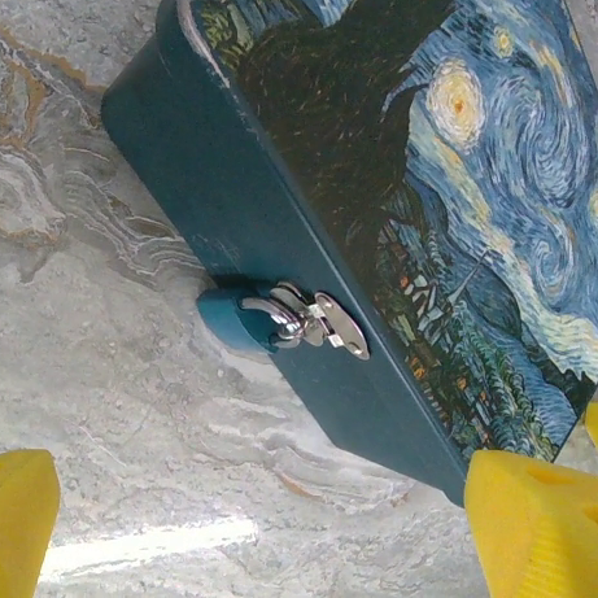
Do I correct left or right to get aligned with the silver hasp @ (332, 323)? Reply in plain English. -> Easy: right.
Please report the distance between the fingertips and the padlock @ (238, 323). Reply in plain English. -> Close to 7.4 centimetres.
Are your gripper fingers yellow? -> Yes, they are yellow.
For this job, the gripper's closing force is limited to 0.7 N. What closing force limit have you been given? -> 0.7 N
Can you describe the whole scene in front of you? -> A dark teal box with a painted night-sky scene on its lid rests on a grey, marble-patterned surface. A blue padlock hangs from the silver latch on its side. Yellow gripper fingers show at the lower edges of the view.
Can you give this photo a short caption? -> Locked tin with a swirling night-sky lid
